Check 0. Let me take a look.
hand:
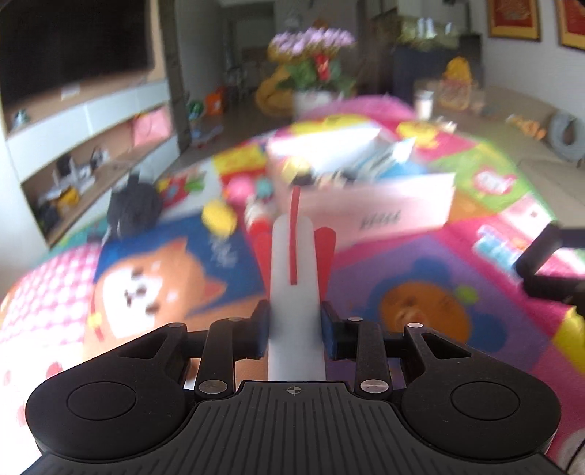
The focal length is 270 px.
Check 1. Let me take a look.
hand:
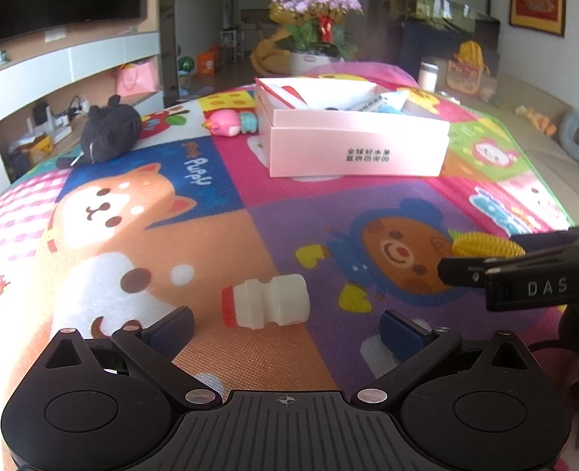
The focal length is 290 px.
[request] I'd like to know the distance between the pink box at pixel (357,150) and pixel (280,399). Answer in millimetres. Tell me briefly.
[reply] That's roughly 262 mm.
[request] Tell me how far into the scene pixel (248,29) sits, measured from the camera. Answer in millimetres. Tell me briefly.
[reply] Estimated at 4595 mm.
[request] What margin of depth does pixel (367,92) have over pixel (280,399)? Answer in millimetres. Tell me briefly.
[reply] Close to 369 mm.
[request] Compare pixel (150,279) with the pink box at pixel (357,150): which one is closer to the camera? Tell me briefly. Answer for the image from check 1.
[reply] That's pixel (150,279).
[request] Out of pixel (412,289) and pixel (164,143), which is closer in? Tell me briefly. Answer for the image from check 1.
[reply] Pretty sure it's pixel (412,289).
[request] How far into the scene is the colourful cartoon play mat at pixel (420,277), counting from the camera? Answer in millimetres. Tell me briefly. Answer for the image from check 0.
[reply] Estimated at 250 mm.
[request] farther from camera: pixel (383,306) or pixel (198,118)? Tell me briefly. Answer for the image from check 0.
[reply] That's pixel (198,118).
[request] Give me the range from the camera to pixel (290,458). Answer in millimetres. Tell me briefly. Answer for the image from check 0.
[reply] 39 mm from the camera.
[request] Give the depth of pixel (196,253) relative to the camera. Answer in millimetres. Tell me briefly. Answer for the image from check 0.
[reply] 304 mm or so.
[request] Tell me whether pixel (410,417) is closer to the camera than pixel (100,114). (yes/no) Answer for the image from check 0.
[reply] Yes.
